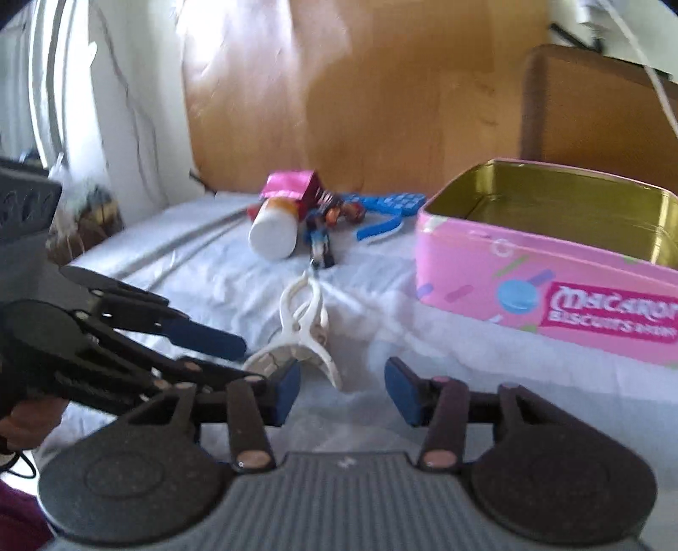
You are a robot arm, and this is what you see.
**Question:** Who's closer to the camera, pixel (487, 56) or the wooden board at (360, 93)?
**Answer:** Pixel (487, 56) is closer to the camera.

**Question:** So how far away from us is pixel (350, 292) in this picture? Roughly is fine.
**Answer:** 26 centimeters.

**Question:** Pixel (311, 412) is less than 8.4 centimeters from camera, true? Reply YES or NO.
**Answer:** NO.

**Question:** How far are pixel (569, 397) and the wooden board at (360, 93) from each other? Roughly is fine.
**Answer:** Close to 49 centimeters.

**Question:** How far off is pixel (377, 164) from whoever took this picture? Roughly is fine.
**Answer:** 50 centimeters or so.

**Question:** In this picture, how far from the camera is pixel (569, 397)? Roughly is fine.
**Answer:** Its depth is about 14 centimeters.

